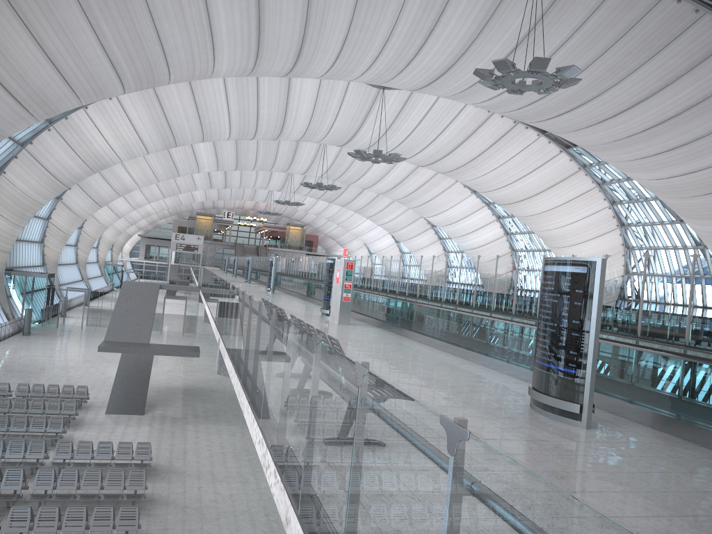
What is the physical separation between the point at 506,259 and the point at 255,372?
9.14 m

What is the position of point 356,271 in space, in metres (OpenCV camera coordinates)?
(0.01, 0.19, 26.30)

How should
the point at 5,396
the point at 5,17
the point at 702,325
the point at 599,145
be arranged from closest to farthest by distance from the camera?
the point at 702,325, the point at 5,17, the point at 5,396, the point at 599,145

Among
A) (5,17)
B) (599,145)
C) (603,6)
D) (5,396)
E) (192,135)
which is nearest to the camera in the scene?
(5,17)

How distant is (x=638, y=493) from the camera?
15.4ft

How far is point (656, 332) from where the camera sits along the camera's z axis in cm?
943

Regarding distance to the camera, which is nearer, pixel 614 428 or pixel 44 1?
pixel 614 428

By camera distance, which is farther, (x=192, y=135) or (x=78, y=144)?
(x=192, y=135)

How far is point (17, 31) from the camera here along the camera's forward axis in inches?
889

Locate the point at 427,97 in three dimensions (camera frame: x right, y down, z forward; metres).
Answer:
(5.05, -11.88, 43.27)

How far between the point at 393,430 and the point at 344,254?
51.1ft

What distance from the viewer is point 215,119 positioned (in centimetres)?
4378

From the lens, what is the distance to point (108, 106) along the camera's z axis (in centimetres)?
3931

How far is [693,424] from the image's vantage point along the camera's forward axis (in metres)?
6.62

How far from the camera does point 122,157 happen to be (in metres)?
45.0

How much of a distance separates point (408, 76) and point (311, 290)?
1280 cm

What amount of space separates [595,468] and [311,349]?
3.04 meters

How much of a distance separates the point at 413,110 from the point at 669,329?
37.4 meters

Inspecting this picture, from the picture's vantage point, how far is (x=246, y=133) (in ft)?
154

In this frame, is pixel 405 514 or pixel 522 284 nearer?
pixel 405 514

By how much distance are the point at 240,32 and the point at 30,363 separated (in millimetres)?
20434

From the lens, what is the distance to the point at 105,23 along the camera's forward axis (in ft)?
77.8

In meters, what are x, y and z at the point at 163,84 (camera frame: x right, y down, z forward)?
(-9.52, -9.03, 30.52)
